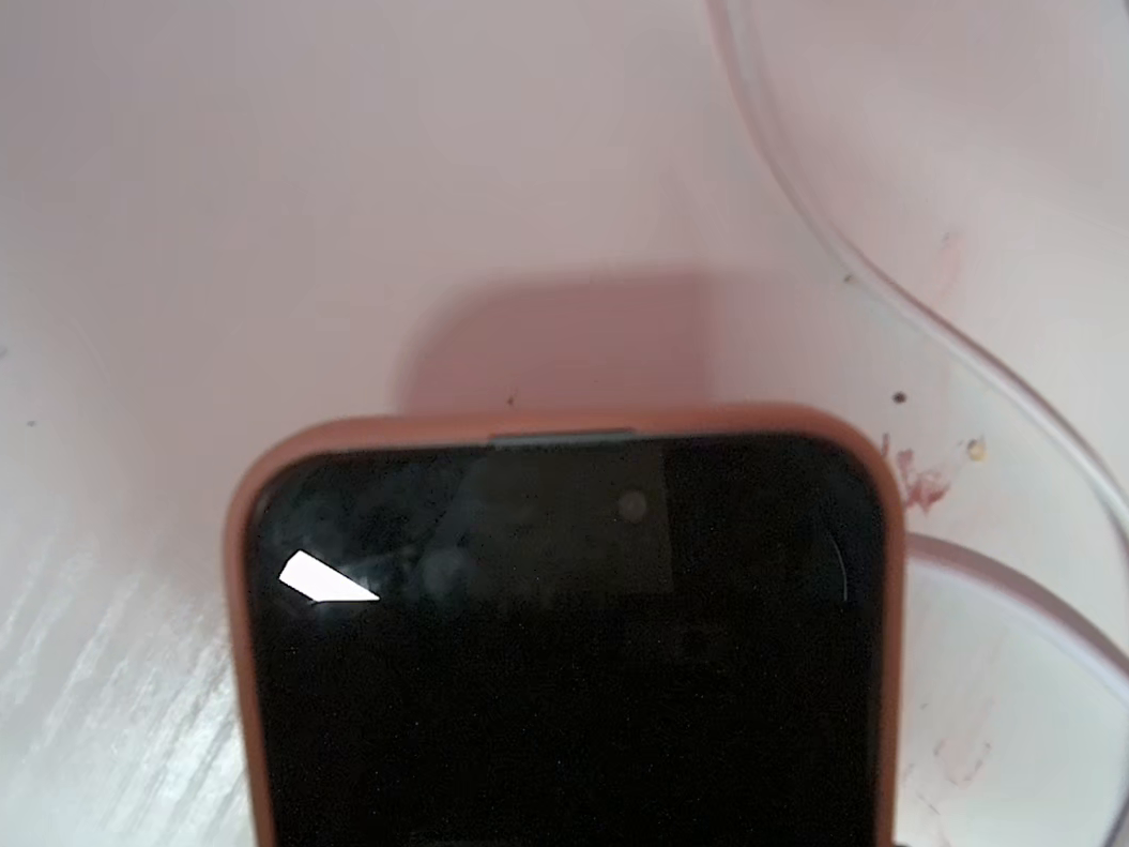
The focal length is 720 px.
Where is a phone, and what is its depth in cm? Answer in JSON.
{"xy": [564, 625], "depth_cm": 7.8}
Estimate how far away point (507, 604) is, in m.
0.078
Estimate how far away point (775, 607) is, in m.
0.078
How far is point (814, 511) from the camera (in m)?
0.077
